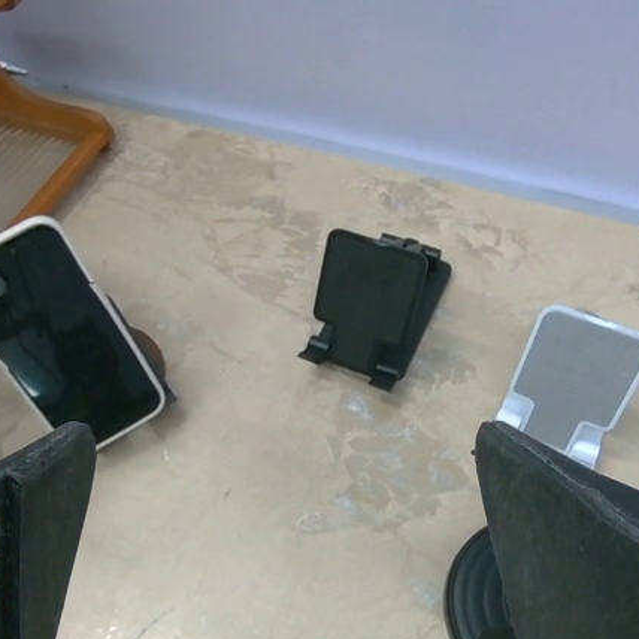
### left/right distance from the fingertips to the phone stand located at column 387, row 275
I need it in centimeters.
right: 6.3 cm

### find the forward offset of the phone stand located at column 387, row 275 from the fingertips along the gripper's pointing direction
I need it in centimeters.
22.5 cm

